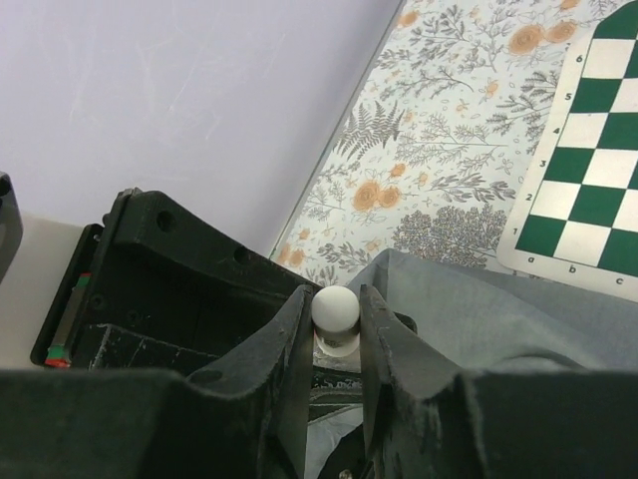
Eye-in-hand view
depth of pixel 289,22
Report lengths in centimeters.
The depth is 67.7 cm.
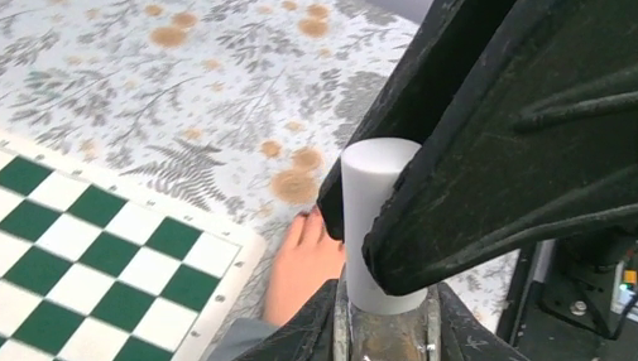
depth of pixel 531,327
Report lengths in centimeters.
The depth is 47.5 cm.
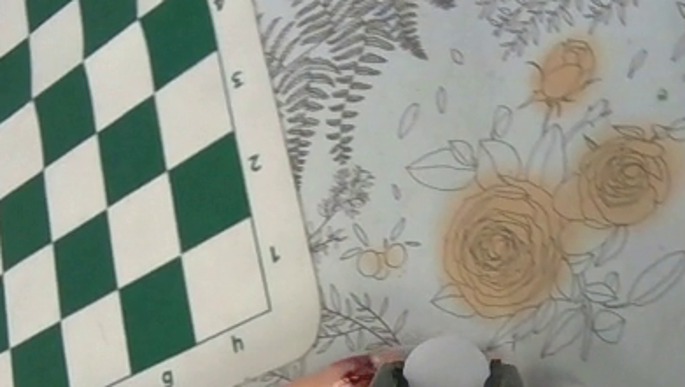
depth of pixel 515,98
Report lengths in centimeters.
The depth is 23.7 cm.
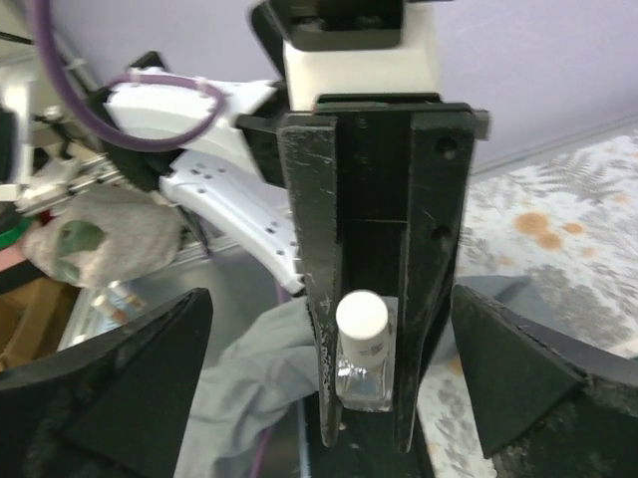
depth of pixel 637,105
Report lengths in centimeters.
The depth is 73.1 cm.
